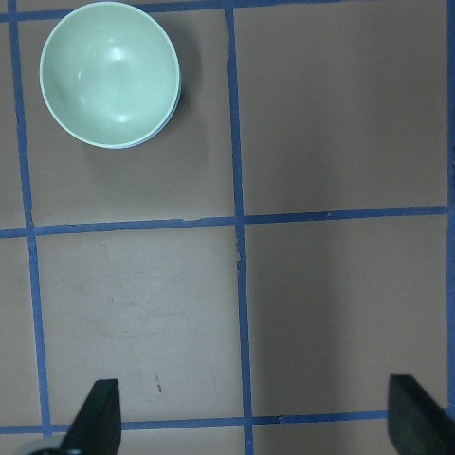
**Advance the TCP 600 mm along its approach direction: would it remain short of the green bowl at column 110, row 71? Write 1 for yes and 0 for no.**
0

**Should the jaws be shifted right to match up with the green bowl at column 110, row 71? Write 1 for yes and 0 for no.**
0

